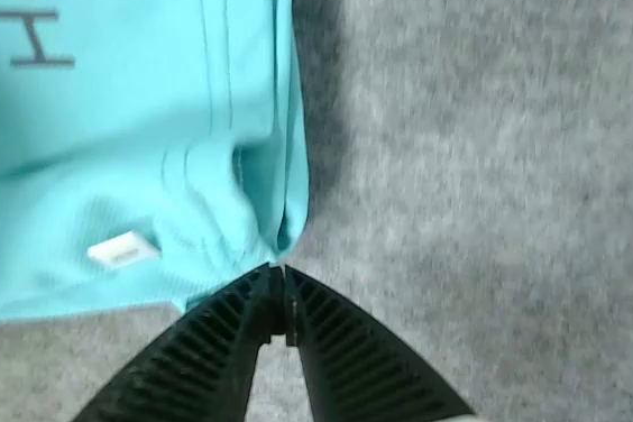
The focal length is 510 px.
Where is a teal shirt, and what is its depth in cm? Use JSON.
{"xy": [134, 115], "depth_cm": 16.1}
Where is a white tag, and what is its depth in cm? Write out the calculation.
Position in the image: (121, 249)
Opposite edges: (93, 260), (148, 242)
Size in pixels = √((148 − 93)² + (260 − 242)²) = 58 px
Real size ≈ 2.0 cm
Depth = focal length × real size / size in pixels = 510 × 2.0 / 58 = 17.6 cm
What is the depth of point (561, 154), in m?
0.173
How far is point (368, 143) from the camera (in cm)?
17.5
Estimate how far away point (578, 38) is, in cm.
15.8
